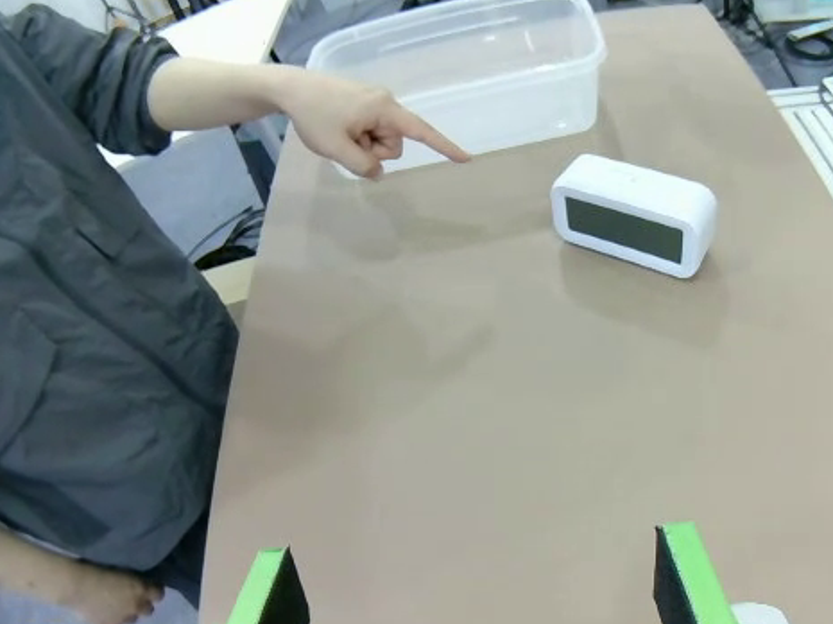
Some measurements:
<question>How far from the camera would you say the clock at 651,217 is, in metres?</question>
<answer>0.501 metres, roughly.</answer>
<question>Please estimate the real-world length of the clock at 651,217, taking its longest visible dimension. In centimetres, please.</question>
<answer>Probably 14.1 centimetres.</answer>
